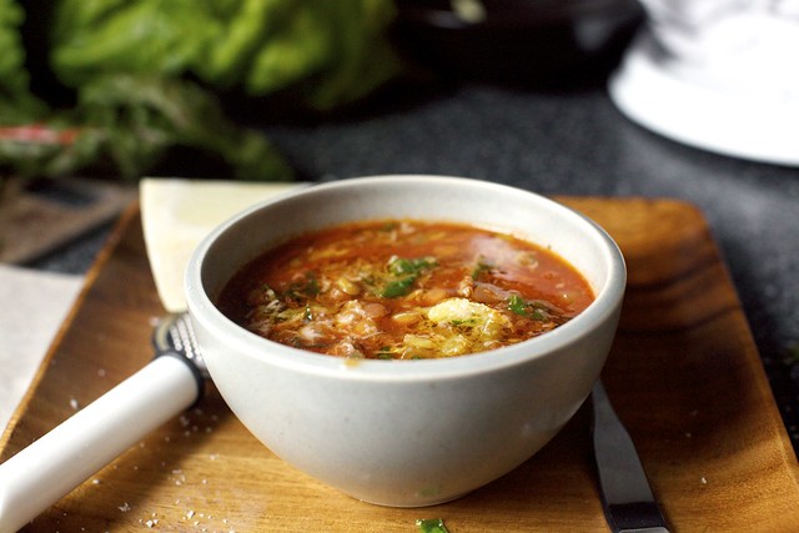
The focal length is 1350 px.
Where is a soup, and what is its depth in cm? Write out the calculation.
Position in the image: (405, 291)
Opposite edges: (221, 295), (588, 287)
Apparent size = sqrt((588 - 221)^2 + (295 - 287)^2) = 367 px
True size: about 12.6 cm
Depth = focal length * true size / apparent size = 1350 * 12.6 / 367 = 46.3 cm
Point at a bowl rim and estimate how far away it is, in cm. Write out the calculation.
Position in the image: (406, 368)
Opposite edges: (189, 308), (623, 293)
Apparent size = sqrt((623 - 189)^2 + (308 - 293)^2) = 434 px
True size: about 12.8 cm
Depth = focal length * true size / apparent size = 1350 * 12.8 / 434 = 39.8 cm
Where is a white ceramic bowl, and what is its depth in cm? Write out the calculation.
Position in the image: (407, 397)
Opposite edges: (205, 356), (609, 345)
Apparent size = sqrt((609 - 205)^2 + (356 - 345)^2) = 404 px
True size: about 12.2 cm
Depth = focal length * true size / apparent size = 1350 * 12.2 / 404 = 40.8 cm
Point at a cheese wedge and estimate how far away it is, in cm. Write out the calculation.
Position in the image: (190, 222)
Opposite edges: (150, 261), (241, 181)
Apparent size = sqrt((241 - 150)^2 + (261 - 181)^2) = 121 px
True size: about 5.1 cm
Depth = focal length * true size / apparent size = 1350 * 5.1 / 121 = 56.9 cm
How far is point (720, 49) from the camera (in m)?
0.720
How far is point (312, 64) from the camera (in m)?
0.803
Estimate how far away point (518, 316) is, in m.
0.442
